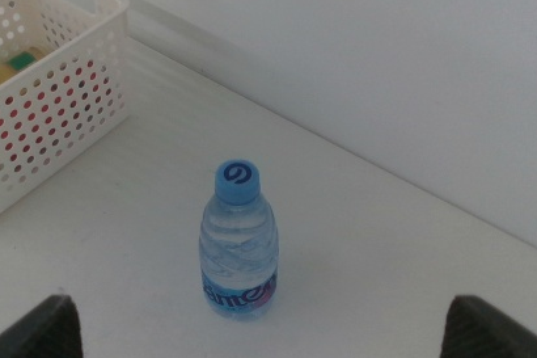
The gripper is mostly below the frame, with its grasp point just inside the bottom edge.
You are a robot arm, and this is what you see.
### Robot, how far forward along the gripper's pointing direction is the bottle at (x=239, y=234) from your fingertips?
Roughly 28.0 centimeters.

